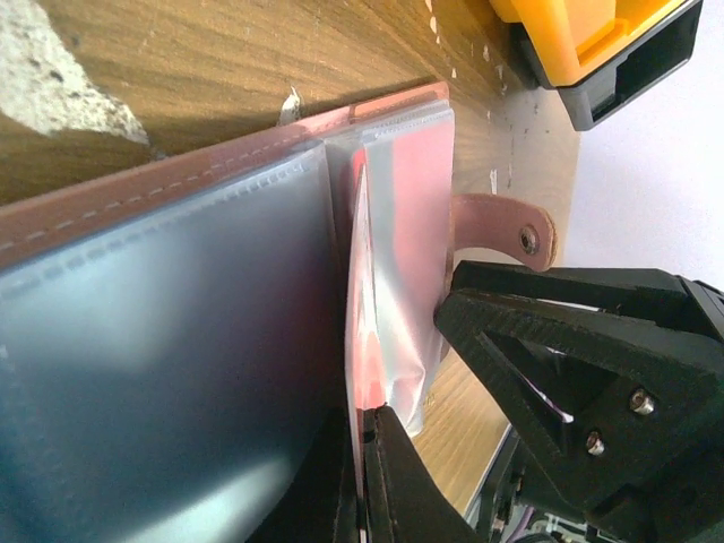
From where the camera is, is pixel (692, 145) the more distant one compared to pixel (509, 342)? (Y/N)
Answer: Y
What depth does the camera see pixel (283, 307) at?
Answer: It's about 79 millimeters away.
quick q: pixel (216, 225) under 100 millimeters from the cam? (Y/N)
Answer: Y
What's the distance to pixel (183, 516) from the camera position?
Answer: That's 65 millimeters.
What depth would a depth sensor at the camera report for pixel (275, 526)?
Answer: That's 53 millimeters.
